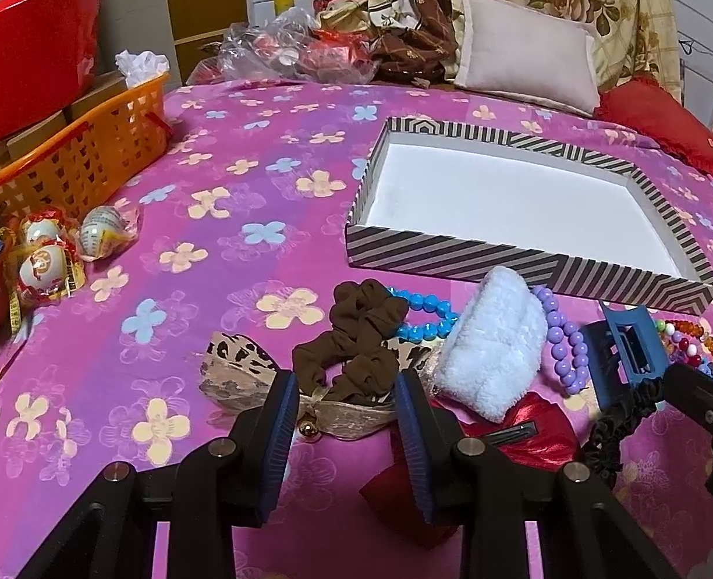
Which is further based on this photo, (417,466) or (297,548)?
(297,548)

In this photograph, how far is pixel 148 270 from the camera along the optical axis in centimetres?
26.6

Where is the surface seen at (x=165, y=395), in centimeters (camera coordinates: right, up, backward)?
(-11.5, -6.4, -18.7)

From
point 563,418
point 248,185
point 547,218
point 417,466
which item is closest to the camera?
point 417,466

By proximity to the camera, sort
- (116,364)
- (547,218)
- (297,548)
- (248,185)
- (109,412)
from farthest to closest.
(248,185) → (547,218) → (116,364) → (109,412) → (297,548)

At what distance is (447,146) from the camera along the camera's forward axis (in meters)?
0.40

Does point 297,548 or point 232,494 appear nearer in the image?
point 232,494

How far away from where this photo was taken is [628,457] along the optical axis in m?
0.14

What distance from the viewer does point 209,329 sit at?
0.732 feet

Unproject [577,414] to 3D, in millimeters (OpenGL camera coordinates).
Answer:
(129, -73, -171)

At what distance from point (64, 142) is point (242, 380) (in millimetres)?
327

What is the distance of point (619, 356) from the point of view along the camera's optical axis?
168 millimetres

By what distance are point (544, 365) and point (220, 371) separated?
7.37 inches

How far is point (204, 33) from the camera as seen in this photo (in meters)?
0.97

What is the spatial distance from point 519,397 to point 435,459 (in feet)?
0.33

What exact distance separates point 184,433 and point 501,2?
117.9 cm

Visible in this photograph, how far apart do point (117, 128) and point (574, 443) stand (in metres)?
0.54

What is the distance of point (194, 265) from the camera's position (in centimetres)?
26.8

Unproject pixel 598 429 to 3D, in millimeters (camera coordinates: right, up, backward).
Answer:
(120, -69, -138)

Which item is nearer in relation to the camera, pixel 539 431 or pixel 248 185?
pixel 539 431

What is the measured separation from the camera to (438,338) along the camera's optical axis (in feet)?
0.70

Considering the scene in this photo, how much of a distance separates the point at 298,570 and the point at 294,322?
0.15m

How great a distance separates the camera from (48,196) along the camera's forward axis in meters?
0.26
